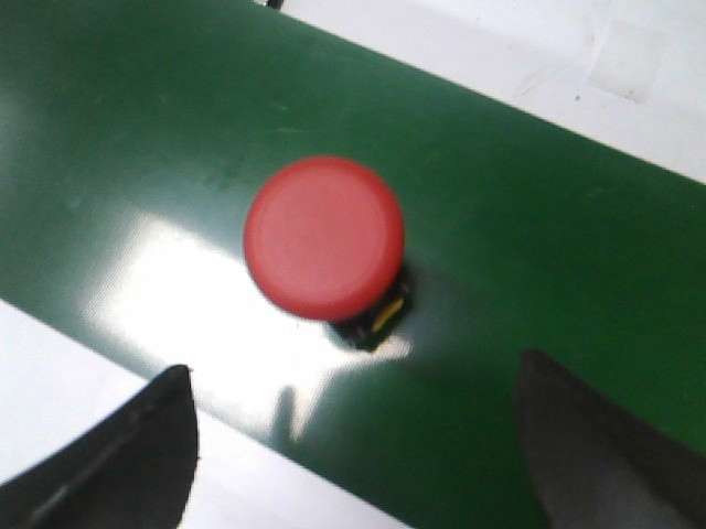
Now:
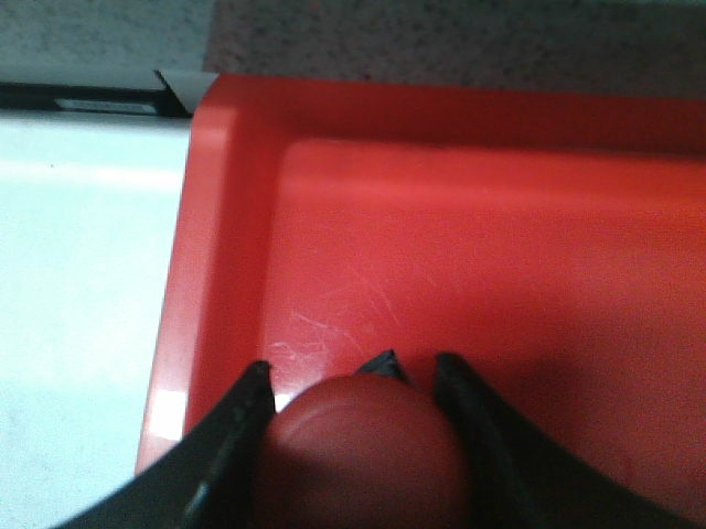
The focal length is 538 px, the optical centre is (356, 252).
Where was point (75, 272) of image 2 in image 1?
out of view
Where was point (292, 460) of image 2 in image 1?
moved
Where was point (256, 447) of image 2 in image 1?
on the gripper
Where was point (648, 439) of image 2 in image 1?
out of view
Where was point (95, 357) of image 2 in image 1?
out of view
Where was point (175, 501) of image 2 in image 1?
on the gripper
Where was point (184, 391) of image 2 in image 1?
out of view
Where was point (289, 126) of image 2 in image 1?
out of view
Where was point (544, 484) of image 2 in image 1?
on the gripper
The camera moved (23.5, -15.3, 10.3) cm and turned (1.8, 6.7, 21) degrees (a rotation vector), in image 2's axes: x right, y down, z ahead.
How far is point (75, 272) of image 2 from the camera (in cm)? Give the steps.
Match in image 1: out of view, so can't triangulate
Depth ≈ 19.4 cm
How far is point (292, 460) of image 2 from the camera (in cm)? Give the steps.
Match in image 1: it moved, so can't triangulate
Depth ≈ 9.0 cm
